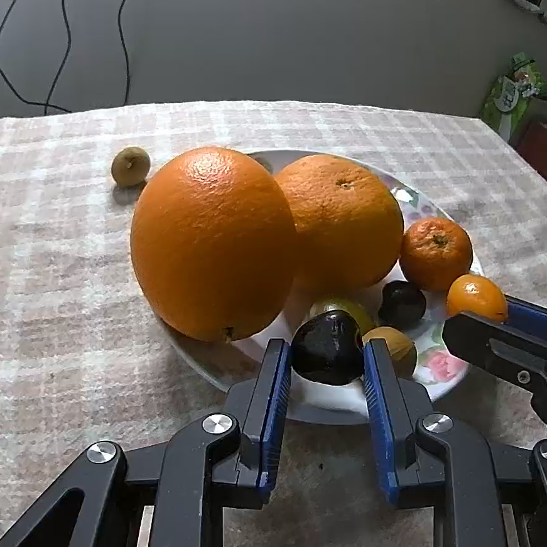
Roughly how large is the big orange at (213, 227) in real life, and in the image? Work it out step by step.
Physical span ≈ 6.9 cm
Opposite edges: (213, 147), (213, 341)
Span in pixels = 341 - 147 = 194 px
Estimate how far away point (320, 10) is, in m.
0.559
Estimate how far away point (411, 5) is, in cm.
60.5
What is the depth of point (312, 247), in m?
0.167
